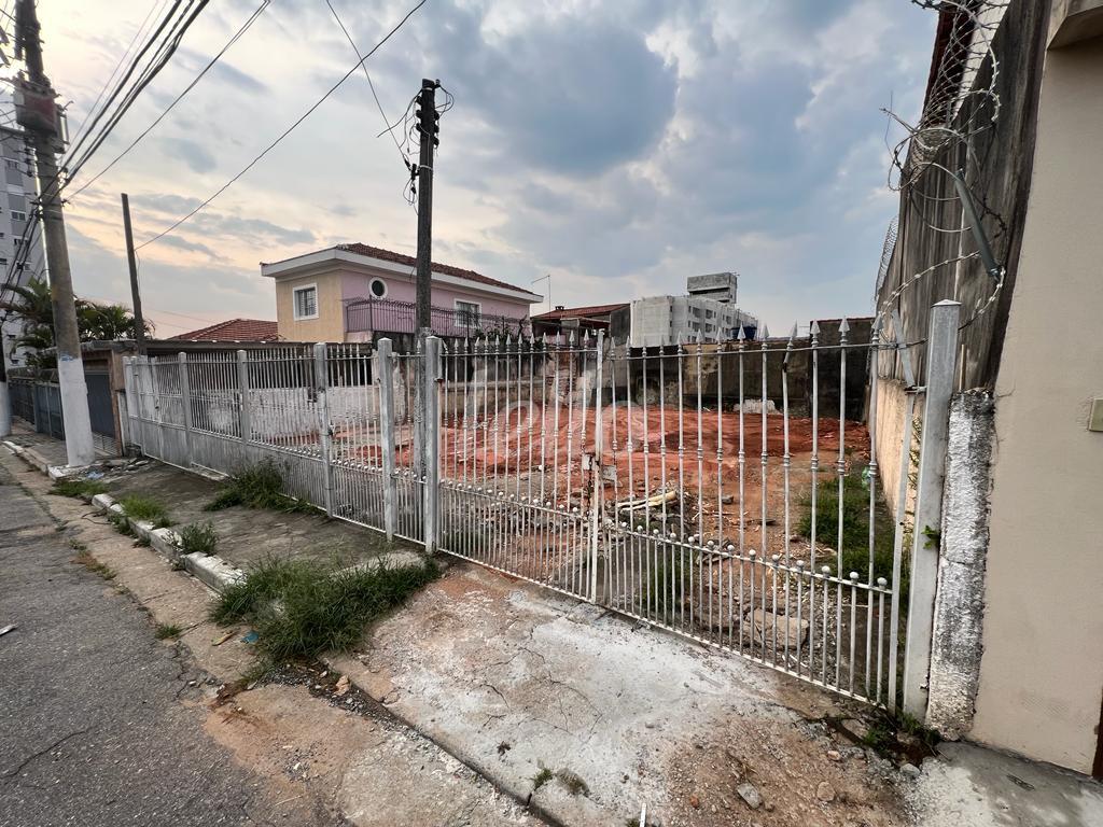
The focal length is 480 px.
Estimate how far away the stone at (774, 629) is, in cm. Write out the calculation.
Edges: (748, 622), (807, 635)
True size ≈ 39.0 cm
Size in pixels = sqrt((807 - 748)^2 + (635 - 622)^2) = 60 px
Distance from the camera = focal length * true size / size in pixels = 480 * 39.0 / 60 = 312.0 cm
